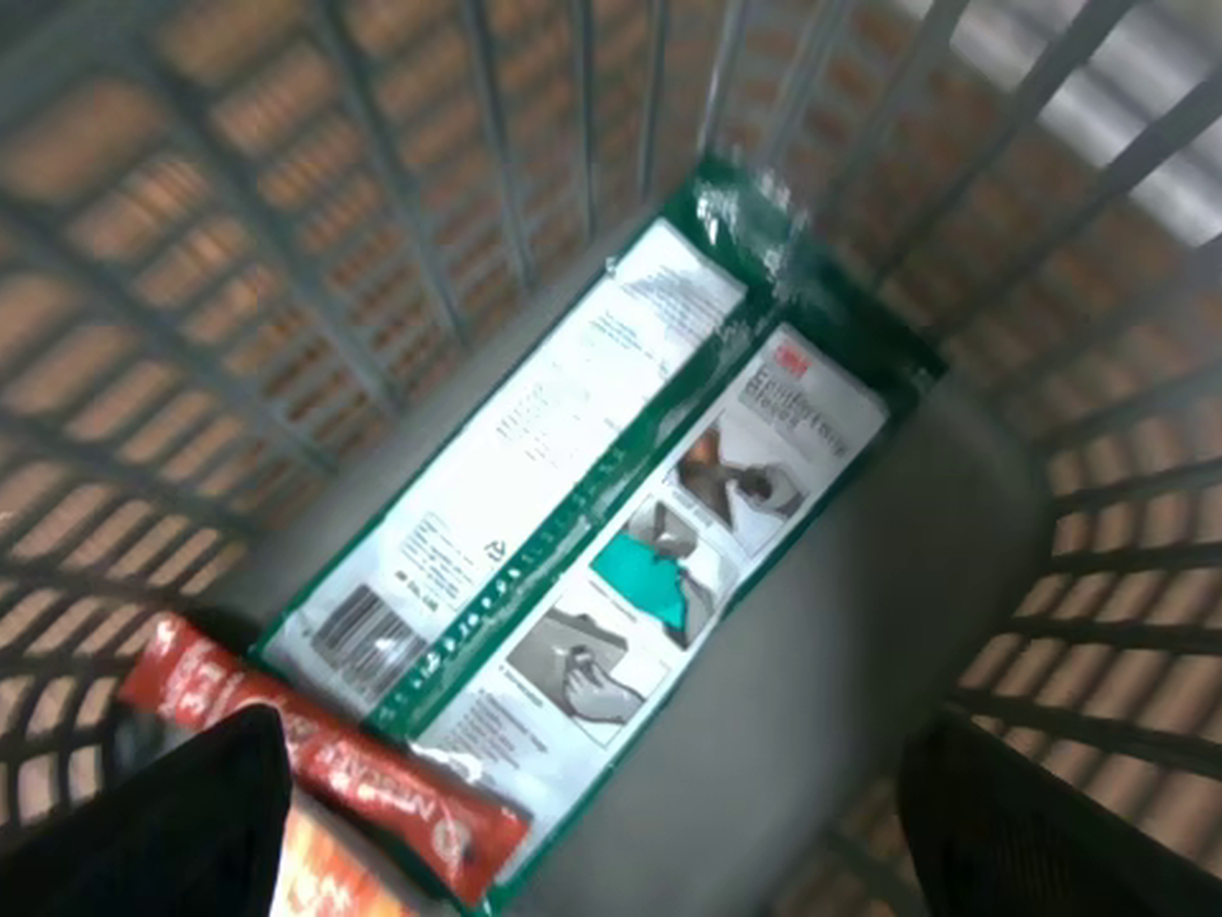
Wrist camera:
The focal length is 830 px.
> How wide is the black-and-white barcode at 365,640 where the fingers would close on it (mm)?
Probably around 37 millimeters.
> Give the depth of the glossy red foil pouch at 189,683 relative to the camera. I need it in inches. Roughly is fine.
It's 12 inches away.
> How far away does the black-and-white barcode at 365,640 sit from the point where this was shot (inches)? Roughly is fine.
13 inches, roughly.
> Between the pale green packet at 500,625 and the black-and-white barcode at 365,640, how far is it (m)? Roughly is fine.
Just about 0.05 meters.
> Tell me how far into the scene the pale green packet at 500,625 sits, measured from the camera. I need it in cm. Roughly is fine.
I'd say 32 centimeters.
